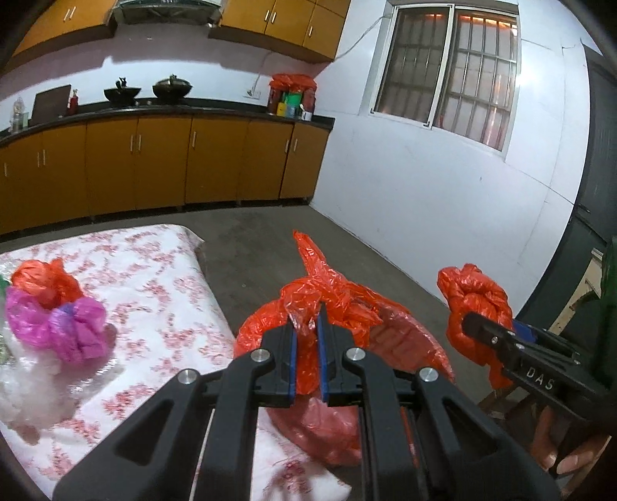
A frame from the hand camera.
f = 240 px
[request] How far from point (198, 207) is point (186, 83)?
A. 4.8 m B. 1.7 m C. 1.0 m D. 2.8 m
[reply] C.
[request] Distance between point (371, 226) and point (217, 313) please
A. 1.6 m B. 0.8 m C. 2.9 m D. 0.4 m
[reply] A.
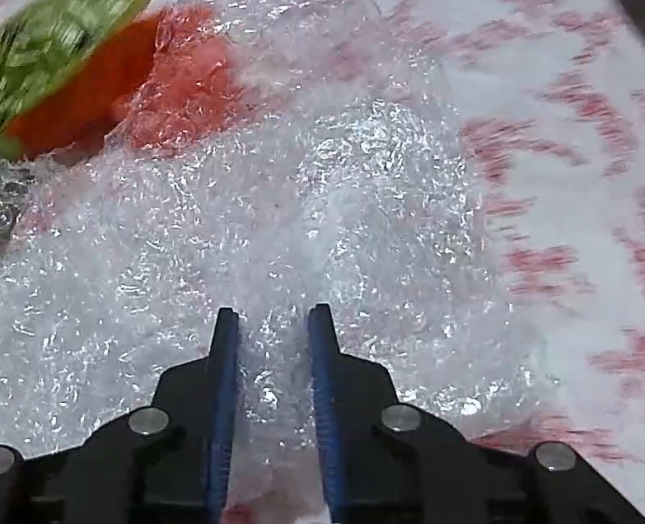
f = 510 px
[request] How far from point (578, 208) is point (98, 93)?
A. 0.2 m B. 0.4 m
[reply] A.
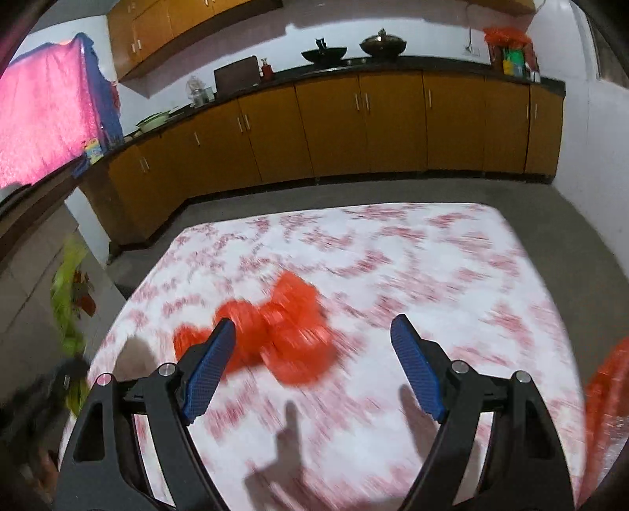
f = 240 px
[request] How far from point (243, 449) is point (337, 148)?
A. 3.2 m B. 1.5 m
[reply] B.
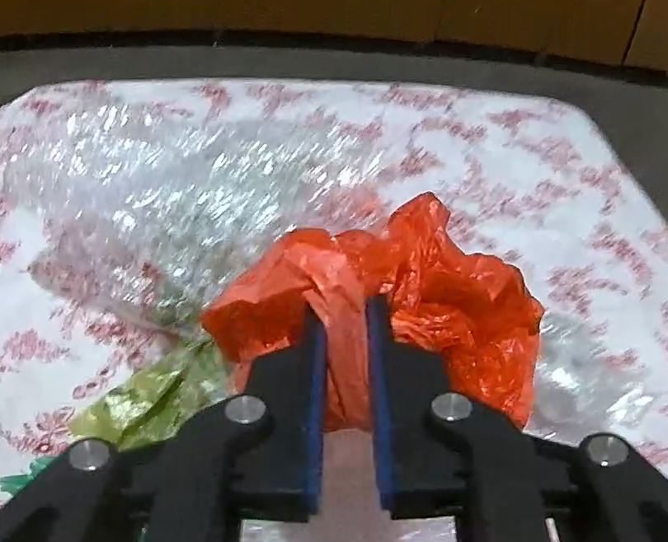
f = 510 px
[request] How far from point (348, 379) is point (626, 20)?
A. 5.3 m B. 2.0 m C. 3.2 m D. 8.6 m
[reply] B.
